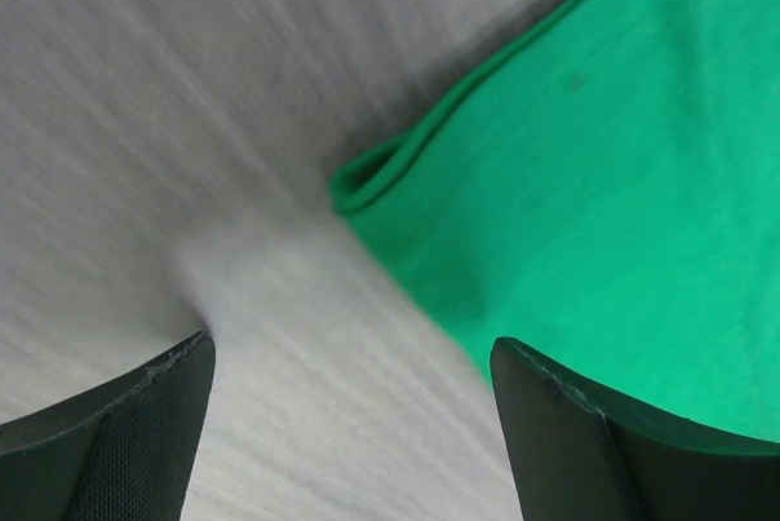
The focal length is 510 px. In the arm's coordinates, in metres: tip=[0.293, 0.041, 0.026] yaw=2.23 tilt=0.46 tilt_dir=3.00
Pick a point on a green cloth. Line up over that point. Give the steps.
Green cloth: pixel (580, 206)
Spot straight below the gripper: (340, 315)
Offset right in the image ≈ 0.084 m
Offset up in the image ≈ 0.027 m
Image right, in the arm's axes = (cos(yaw), sin(yaw)) = (cos(2.23), sin(2.23)) = (-0.612, 0.790)
Image up, in the arm's axes = (-sin(yaw), cos(yaw)) = (-0.790, -0.612)
Move = offset right × image right + offset up × image up = 0.084 × (-0.612, 0.790) + 0.027 × (-0.790, -0.612) = (-0.073, 0.050) m
New position = tip + move = (0.293, 0.041) + (-0.073, 0.050) = (0.220, 0.091) m
Length of the move = √((-0.073)² + 0.050²) = 0.088 m
Lined up before the move (within 0.02 m)? 0.088 ≥ 0.02, so no
